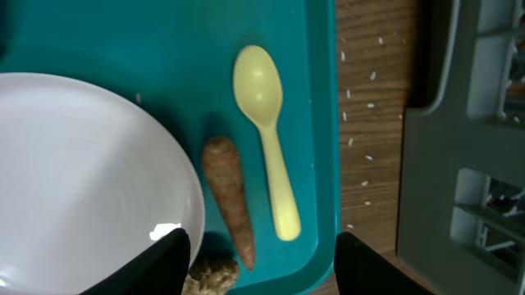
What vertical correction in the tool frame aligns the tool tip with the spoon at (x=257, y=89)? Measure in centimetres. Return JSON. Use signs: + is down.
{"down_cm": -2.8}
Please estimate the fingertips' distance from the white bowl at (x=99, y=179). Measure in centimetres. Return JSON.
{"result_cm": 15.0}
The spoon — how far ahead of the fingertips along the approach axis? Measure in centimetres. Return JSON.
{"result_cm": 11.2}
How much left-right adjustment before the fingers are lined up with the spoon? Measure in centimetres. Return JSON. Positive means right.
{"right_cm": -0.3}
